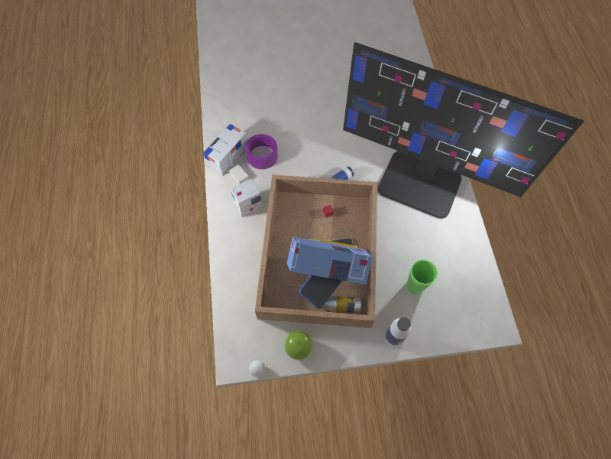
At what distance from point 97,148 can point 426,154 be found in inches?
67.61

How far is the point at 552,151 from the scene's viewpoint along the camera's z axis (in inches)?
44.19

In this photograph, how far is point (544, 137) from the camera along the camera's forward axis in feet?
3.60

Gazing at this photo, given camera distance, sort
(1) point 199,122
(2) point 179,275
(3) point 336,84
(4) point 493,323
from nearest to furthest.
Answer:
(4) point 493,323, (3) point 336,84, (2) point 179,275, (1) point 199,122

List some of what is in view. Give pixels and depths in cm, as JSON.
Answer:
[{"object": "battery", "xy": [344, 174], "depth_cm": 144.4}, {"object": "bottle", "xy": [343, 304], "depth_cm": 126.2}, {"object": "ball", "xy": [257, 368], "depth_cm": 119.7}]

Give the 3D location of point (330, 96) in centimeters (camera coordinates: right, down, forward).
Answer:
(8.2, -43.6, 160.9)

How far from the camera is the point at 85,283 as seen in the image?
2.09 m

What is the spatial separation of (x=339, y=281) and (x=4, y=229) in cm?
171.1

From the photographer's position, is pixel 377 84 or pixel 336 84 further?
pixel 336 84

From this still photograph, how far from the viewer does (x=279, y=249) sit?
137.1 cm

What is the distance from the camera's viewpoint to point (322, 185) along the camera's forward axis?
140.0cm

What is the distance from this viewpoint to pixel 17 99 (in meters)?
2.50

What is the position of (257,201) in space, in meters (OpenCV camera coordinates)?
(-0.138, -0.079, 1.387)

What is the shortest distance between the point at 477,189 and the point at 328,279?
4.311 ft

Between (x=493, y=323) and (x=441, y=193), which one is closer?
(x=493, y=323)

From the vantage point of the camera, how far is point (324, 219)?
4.637 ft

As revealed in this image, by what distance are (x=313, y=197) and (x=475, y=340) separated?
592 mm

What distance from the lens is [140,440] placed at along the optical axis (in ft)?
5.99
